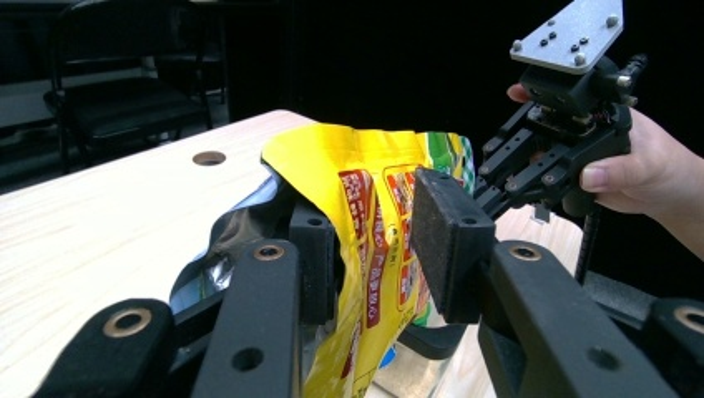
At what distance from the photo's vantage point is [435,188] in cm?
9.9

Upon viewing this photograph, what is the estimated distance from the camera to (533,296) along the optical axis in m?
0.062

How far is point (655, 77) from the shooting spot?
2.231ft

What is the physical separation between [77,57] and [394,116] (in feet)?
3.042

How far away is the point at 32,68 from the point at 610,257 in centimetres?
221.2

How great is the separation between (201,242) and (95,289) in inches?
4.17

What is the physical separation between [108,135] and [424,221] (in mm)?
1222

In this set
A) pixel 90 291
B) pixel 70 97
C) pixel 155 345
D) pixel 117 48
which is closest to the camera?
pixel 155 345

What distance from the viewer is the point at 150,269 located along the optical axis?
1.196 ft

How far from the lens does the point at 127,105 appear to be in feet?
3.892

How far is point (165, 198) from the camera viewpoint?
0.467 metres

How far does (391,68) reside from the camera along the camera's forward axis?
115.1 centimetres

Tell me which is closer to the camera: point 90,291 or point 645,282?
point 90,291

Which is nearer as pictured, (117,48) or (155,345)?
(155,345)

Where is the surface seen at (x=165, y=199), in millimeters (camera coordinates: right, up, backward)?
(-241, -1, -463)

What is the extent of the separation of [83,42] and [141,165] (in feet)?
2.322

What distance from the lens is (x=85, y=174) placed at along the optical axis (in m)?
0.488

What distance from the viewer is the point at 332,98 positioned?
1386 mm

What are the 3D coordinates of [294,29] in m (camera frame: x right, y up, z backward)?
(-0.216, 0.645, -1.358)

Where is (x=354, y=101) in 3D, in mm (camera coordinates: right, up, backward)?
(9, 354, -1306)

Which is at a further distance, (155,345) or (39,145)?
(39,145)

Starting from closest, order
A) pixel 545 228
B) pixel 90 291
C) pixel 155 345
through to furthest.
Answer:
pixel 155 345 → pixel 90 291 → pixel 545 228

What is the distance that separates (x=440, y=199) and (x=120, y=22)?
48.57 inches
